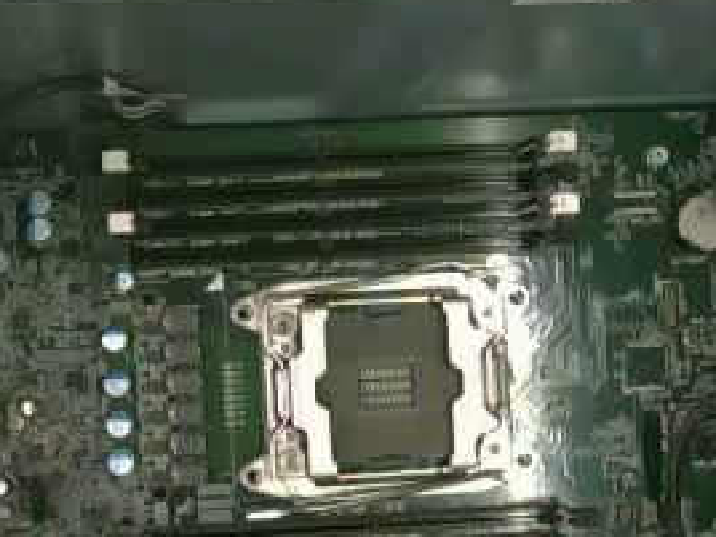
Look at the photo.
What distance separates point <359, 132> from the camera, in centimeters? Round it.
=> I'd estimate 37 centimeters.
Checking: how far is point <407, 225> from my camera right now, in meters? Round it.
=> It's roughly 0.37 meters from the lens.
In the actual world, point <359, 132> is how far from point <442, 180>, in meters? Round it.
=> Approximately 0.03 meters.
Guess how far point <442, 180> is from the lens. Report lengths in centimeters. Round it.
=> About 38 centimeters.
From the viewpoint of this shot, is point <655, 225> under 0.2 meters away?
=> No.
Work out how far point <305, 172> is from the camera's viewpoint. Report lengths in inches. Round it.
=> Maybe 14 inches.
